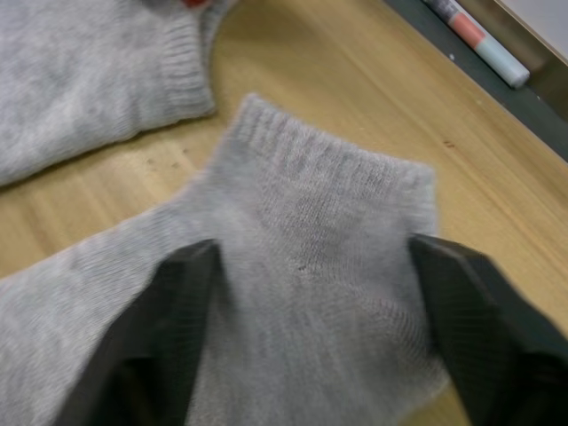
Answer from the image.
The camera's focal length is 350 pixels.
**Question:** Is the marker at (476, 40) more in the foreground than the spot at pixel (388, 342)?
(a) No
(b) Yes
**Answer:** a

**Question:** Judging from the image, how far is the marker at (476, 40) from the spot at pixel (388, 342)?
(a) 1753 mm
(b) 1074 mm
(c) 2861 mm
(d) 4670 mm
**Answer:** b

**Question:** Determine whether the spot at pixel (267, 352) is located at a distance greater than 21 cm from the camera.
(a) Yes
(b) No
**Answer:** b

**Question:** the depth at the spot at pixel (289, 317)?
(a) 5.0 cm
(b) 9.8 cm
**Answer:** b

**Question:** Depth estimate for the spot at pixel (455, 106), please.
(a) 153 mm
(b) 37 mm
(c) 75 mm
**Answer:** a

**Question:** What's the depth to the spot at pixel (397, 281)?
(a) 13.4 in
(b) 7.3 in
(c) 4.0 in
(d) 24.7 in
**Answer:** c

